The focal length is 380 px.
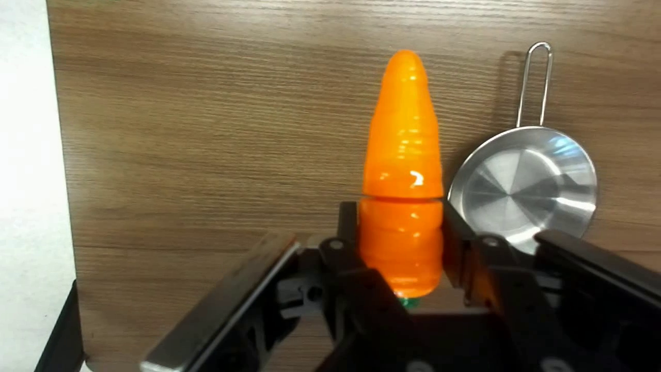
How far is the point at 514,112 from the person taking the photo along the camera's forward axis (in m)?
0.351

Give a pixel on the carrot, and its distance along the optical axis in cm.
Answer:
(402,128), 14.3 cm

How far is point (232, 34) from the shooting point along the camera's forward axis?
1.064 feet

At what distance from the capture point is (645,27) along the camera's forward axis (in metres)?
0.335

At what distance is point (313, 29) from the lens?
326 millimetres

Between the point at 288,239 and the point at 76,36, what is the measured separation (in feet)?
1.039

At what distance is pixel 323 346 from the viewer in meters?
0.404

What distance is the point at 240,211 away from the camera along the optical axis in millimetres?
366

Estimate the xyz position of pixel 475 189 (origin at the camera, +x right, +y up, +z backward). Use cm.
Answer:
(14.1, -0.3, -36.7)

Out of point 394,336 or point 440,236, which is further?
point 440,236

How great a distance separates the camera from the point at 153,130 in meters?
0.343

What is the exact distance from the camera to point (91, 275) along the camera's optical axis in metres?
0.377

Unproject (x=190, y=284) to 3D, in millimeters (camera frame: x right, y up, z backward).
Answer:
(-142, -100, -385)

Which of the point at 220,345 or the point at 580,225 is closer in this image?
the point at 220,345

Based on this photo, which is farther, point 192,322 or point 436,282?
point 436,282

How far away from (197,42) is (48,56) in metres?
0.903

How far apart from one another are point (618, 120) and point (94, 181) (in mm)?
495

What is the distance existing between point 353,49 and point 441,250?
23.9cm
